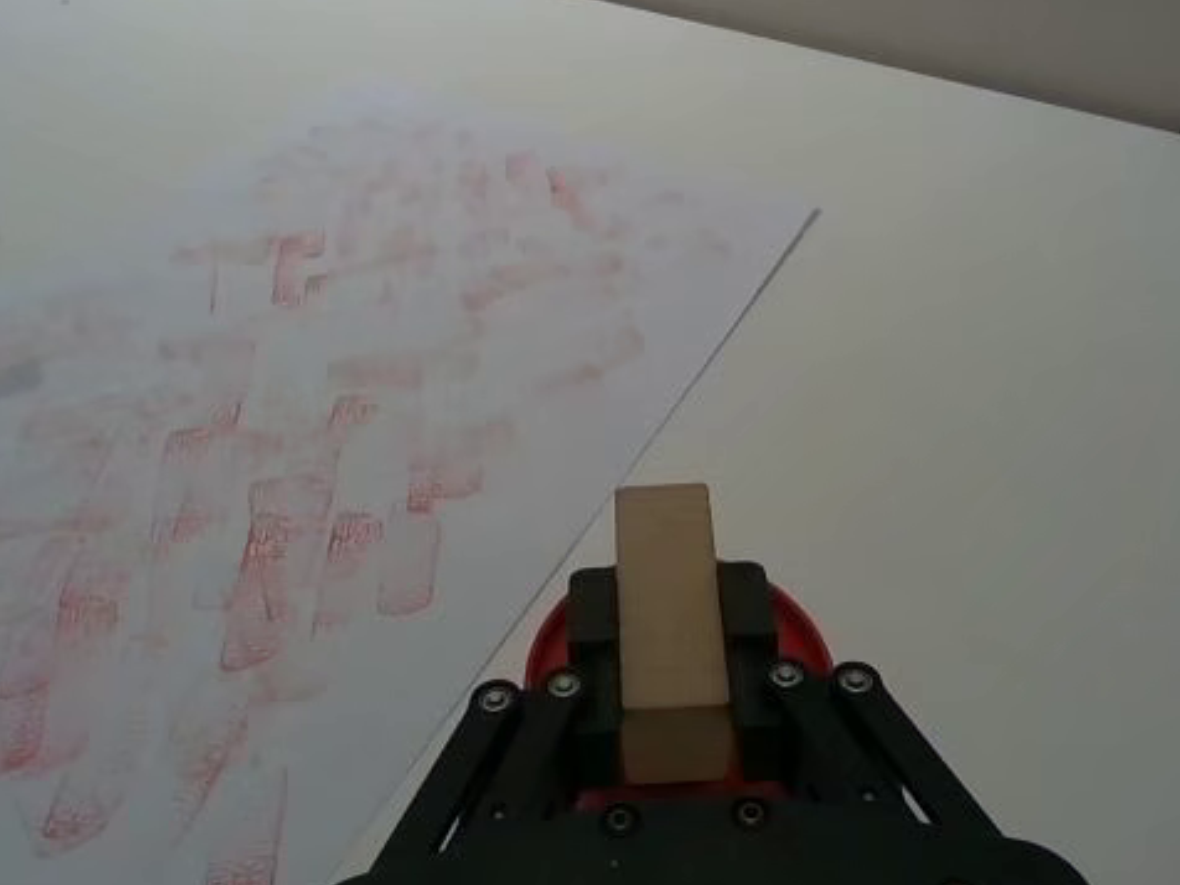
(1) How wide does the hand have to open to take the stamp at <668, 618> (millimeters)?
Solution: ~17 mm
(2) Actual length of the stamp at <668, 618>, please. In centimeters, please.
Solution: ~4.8 cm
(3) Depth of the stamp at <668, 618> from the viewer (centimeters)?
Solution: ~15.6 cm
